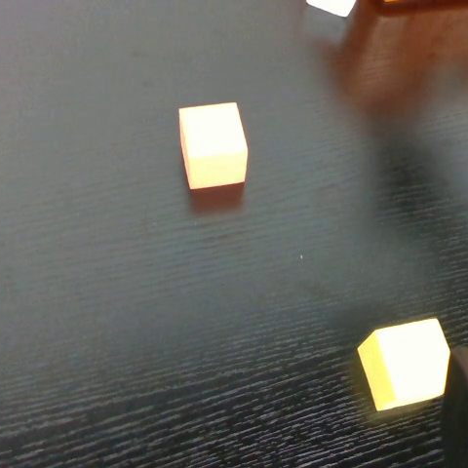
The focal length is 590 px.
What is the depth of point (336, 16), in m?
0.470
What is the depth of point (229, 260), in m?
0.362
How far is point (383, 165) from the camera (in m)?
0.407
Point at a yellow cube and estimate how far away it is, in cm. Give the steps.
Location: (405, 364)
Endpoints: (397, 325), (416, 402)
Size in the image = √((416 − 397)² + (402 − 325)²) = 79 px
True size ≈ 4.0 cm
Depth = focal length × true size ÷ size in the image = 590 × 4.0 ÷ 79 = 29.9 cm
